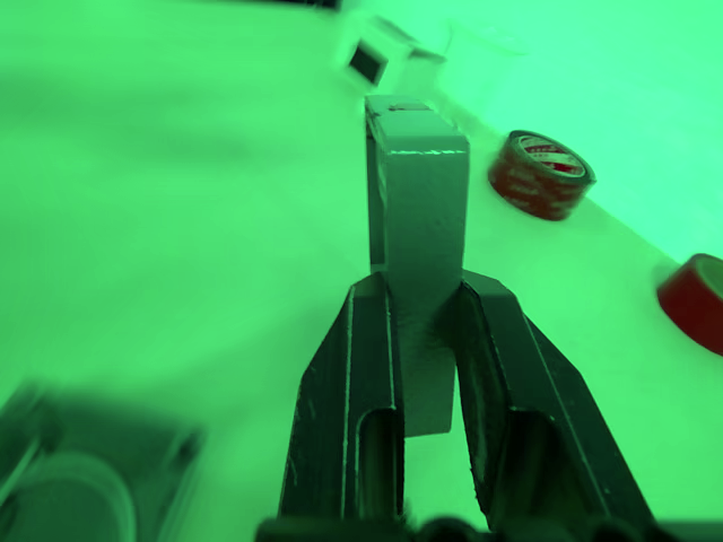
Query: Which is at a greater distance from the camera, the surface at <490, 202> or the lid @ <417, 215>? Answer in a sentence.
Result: It would be the surface at <490, 202>.
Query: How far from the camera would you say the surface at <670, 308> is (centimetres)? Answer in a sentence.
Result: I'd say 42.0 cm.
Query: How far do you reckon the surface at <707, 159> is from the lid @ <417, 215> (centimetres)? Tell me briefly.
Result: About 71.1 cm.
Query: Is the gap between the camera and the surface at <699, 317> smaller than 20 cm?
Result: no
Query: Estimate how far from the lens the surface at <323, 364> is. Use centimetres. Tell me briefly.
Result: Somewhere near 6.9 cm.
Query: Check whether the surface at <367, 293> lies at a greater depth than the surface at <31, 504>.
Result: no
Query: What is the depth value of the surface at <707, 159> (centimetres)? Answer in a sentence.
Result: The camera is 60.1 cm from the surface at <707, 159>.
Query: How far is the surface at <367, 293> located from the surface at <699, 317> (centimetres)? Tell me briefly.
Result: approx 44.1 cm
